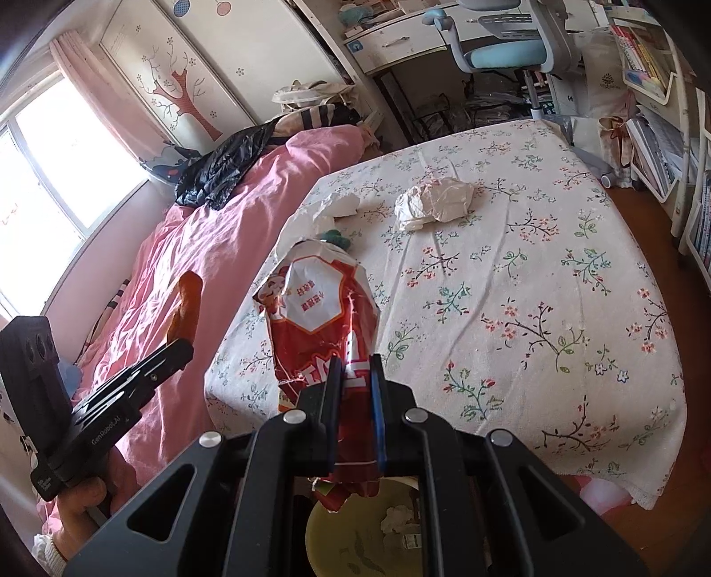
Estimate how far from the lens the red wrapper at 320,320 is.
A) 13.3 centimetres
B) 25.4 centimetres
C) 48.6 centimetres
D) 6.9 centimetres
A
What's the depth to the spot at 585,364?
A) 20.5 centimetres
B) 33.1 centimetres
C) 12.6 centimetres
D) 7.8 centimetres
C
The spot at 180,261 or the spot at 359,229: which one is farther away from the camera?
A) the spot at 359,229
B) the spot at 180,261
B
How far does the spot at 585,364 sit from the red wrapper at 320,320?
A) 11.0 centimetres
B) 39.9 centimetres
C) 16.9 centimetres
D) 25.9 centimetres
C
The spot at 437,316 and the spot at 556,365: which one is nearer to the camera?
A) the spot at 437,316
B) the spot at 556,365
B
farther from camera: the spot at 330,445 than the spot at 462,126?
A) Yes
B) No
B
